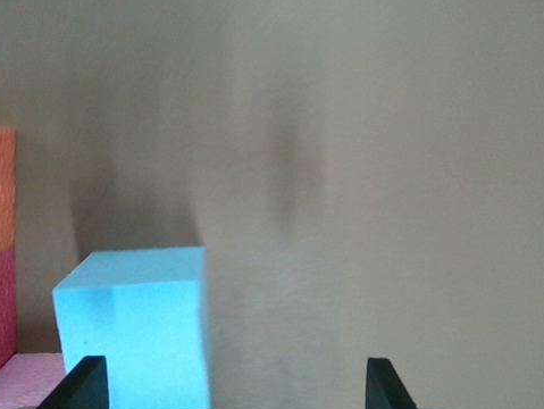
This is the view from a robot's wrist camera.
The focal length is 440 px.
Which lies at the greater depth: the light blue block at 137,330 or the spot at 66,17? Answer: Looks like the spot at 66,17.
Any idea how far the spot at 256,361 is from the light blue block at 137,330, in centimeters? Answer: Straight line: 11cm.
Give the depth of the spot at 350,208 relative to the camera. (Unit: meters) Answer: The camera is 0.25m from the spot at 350,208.
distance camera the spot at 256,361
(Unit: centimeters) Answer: I'd say 25cm.
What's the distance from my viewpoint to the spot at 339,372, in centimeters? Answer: It's 26cm away.
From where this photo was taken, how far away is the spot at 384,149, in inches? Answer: About 10in.
